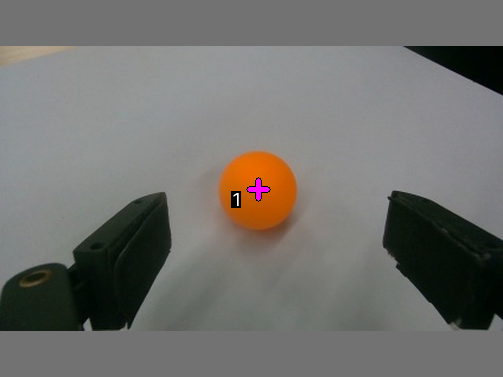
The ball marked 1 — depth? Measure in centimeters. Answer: The z-distance from the camera to the ball marked 1 is 11.7 cm.
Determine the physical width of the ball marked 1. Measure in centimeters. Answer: The real width of the ball marked 1 is roughly 3.8 cm.
